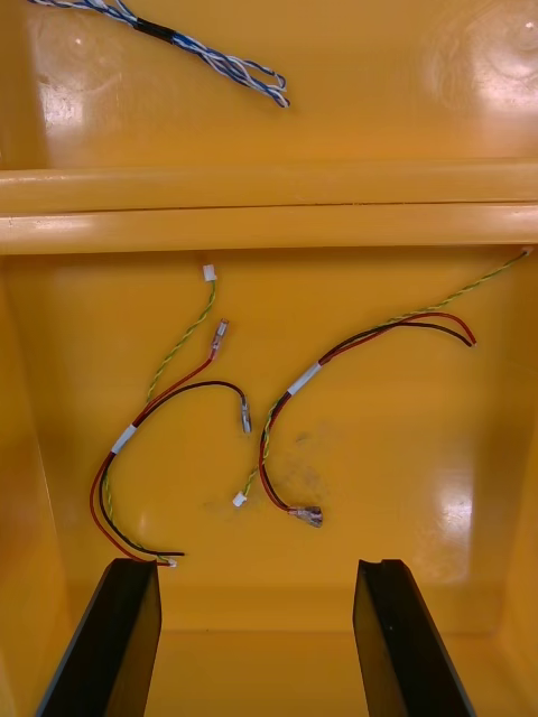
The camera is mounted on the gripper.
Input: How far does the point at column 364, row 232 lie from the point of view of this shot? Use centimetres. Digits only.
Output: 16.5
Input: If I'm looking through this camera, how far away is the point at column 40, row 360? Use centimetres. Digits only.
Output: 25.2
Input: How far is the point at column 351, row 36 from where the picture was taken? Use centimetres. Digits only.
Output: 19.9
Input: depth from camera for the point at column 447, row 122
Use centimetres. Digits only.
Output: 20.9
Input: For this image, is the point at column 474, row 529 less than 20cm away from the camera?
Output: No
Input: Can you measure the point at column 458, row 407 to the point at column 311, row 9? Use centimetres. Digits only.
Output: 21.5
